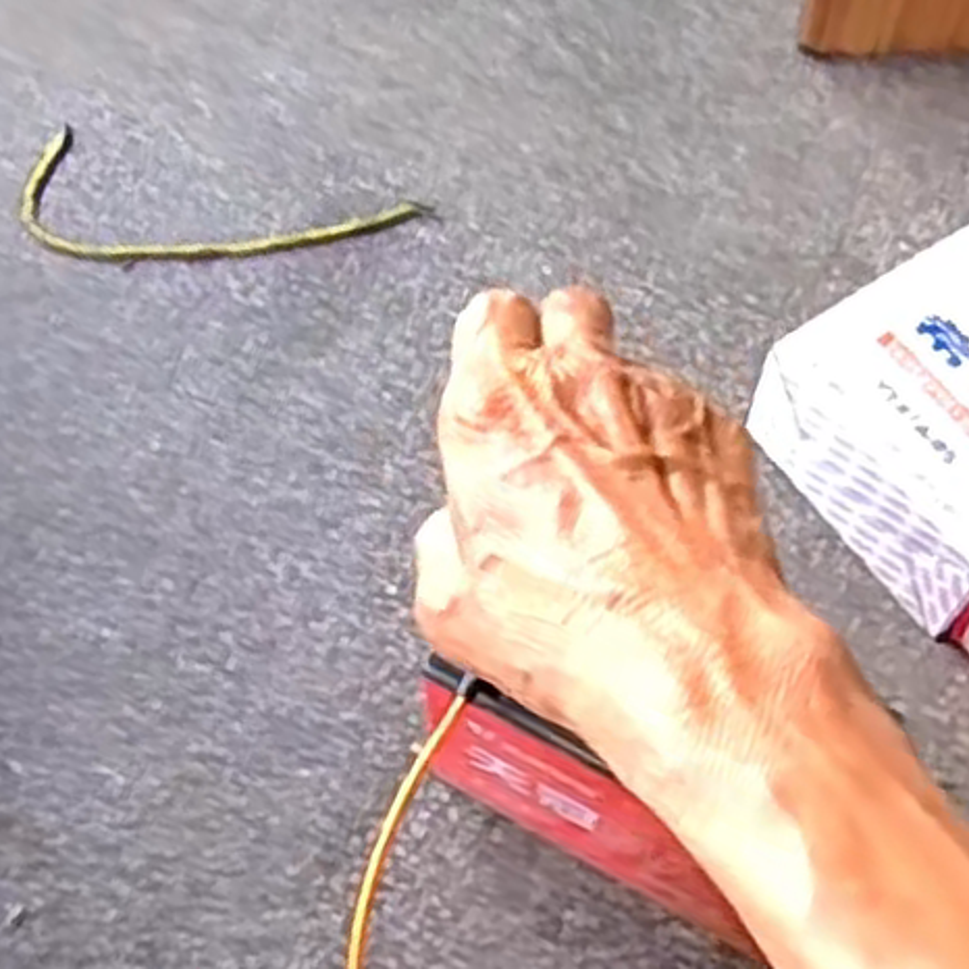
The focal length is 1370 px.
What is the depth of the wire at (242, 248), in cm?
88.3
